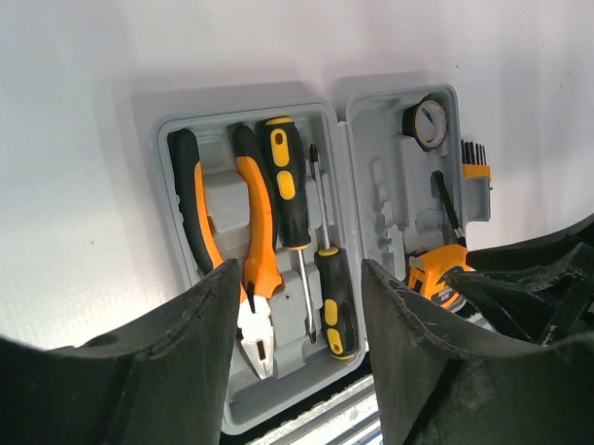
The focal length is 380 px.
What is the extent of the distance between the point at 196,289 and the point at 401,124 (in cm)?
24.0

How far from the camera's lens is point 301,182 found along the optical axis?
0.24m

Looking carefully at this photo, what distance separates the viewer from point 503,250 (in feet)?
0.89

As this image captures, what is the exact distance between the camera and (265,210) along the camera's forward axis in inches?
8.98

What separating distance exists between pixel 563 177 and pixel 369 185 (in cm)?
33.7

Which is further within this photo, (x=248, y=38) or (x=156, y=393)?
(x=248, y=38)

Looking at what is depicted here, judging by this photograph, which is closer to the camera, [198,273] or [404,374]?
[404,374]

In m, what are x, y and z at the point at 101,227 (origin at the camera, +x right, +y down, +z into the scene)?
(-0.106, 0.003, 0.206)

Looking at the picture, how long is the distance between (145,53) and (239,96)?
0.06 metres

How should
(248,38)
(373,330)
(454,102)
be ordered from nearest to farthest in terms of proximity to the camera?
(373,330)
(248,38)
(454,102)

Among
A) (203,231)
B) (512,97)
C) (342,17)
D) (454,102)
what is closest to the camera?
(203,231)

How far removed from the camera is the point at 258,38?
23.8 centimetres

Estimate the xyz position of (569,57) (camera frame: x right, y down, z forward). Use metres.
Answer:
(0.327, -0.198, 0.442)

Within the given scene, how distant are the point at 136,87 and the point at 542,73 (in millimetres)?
432

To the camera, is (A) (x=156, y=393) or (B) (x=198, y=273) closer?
(A) (x=156, y=393)

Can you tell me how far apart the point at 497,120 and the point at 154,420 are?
415mm

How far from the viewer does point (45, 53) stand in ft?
0.60

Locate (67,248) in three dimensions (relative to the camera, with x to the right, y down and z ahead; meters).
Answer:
(-0.120, 0.013, 0.199)

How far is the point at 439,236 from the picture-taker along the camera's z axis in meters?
0.33

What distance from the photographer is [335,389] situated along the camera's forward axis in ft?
1.02

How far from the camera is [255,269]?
234 mm

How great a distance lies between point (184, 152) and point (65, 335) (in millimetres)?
117

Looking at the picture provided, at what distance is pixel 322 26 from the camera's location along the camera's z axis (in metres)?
0.26
